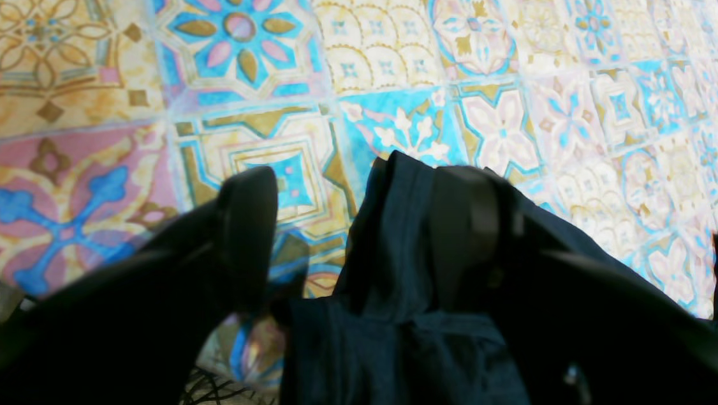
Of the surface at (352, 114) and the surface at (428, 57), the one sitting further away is the surface at (428, 57).
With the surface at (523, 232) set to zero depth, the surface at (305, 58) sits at 12.7cm.
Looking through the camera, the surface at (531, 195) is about 26.5cm away.
